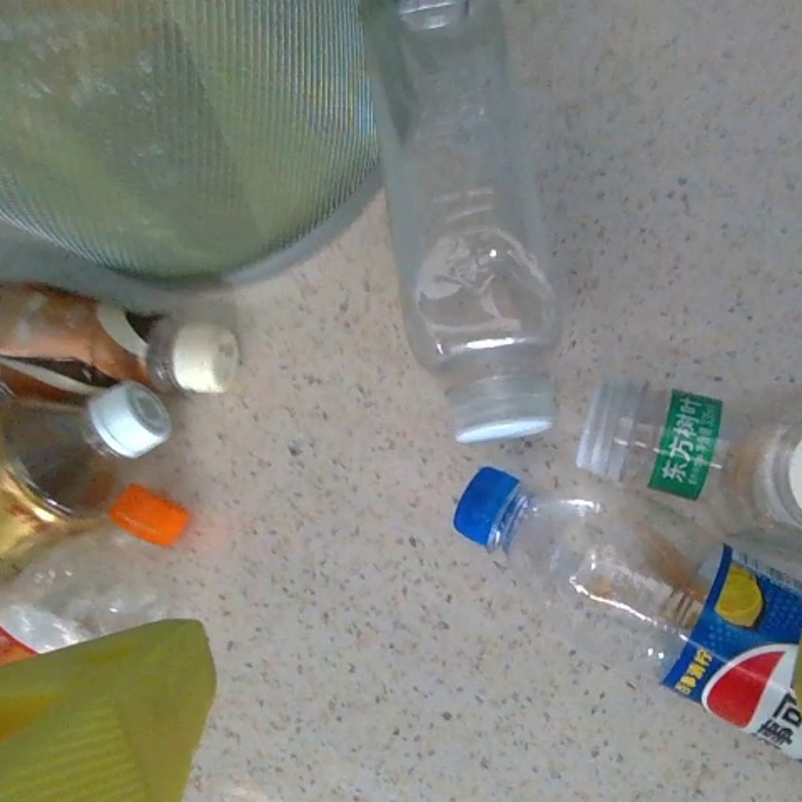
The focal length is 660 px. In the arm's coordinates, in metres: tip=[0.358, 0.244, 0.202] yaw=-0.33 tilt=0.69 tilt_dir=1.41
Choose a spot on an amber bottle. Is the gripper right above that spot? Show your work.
Amber bottle: at (47, 460)
Spot straight below the gripper: (562, 587)
Offset right in the image ≈ -0.208 m
Offset up in the image ≈ 0.052 m
Image right, in the arm's axes = (cos(yaw), sin(yaw)) = (cos(-0.33), sin(-0.33)) = (0.946, -0.324)
Image up, in the arm's axes = (-sin(yaw), cos(yaw)) = (0.324, 0.946)
Move = offset right × image right + offset up × image up = -0.208 × (0.946, -0.324) + 0.052 × (0.324, 0.946) = (-0.180, 0.117) m
New position = tip + move = (0.358, 0.244) + (-0.180, 0.117) = (0.178, 0.361) m
Length of the move = √((-0.180)² + 0.117²) = 0.215 m
Lined up (within 0.02 m)? 0.215 ≥ 0.02, so no
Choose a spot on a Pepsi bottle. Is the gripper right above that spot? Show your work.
Pepsi bottle: at (624, 577)
Spot straight below the gripper: (562, 587)
Offset right in the image ≈ 0.025 m
Offset up in the image ≈ 0.004 m
Image right, in the arm's axes = (cos(yaw), sin(yaw)) = (cos(-0.33), sin(-0.33)) = (0.946, -0.324)
Image up, in the arm's axes = (-sin(yaw), cos(yaw)) = (0.324, 0.946)
Move = offset right × image right + offset up × image up = 0.025 × (0.946, -0.324) + 0.004 × (0.324, 0.946) = (0.025, -0.004) m
New position = tip + move = (0.358, 0.244) + (0.025, -0.004) = (0.383, 0.240) m
Length of the move = √(0.025² + (-0.004)²) = 0.025 m
Lined up (within 0.02 m)? 0.025 ≥ 0.02, so no
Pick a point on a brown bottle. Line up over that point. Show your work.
Brown bottle: at (55, 326)
Spot straight below the gripper: (562, 587)
Offset right in the image ≈ -0.216 m
Offset up in the image ≈ 0.112 m
Image right, in the arm's axes = (cos(yaw), sin(yaw)) = (cos(-0.33), sin(-0.33)) = (0.946, -0.324)
Image up, in the arm's axes = (-sin(yaw), cos(yaw)) = (0.324, 0.946)
Move = offset right × image right + offset up × image up = -0.216 × (0.946, -0.324) + 0.112 × (0.324, 0.946) = (-0.168, 0.176) m
New position = tip + move = (0.358, 0.244) + (-0.168, 0.176) = (0.190, 0.420) m
Length of the move = √((-0.168)² + 0.176²) = 0.243 m
Lined up before moving (within 0.02 m)? 0.243 ≥ 0.02, so no
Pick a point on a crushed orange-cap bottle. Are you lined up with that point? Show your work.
Crushed orange-cap bottle: at (72, 585)
Spot straight below the gripper: (562, 587)
Offset right in the image ≈ -0.202 m
Offset up in the image ≈ 0.001 m
Image right, in the arm's axes = (cos(yaw), sin(yaw)) = (cos(-0.33), sin(-0.33)) = (0.946, -0.324)
Image up, in the arm's axes = (-sin(yaw), cos(yaw)) = (0.324, 0.946)
Move = offset right × image right + offset up × image up = -0.202 × (0.946, -0.324) + 0.001 × (0.324, 0.946) = (-0.191, 0.066) m
New position = tip + move = (0.358, 0.244) + (-0.191, 0.066) = (0.167, 0.310) m
Length of the move = √((-0.191)² + 0.066²) = 0.202 m
Lined up (within 0.02 m)? 0.202 ≥ 0.02, so no
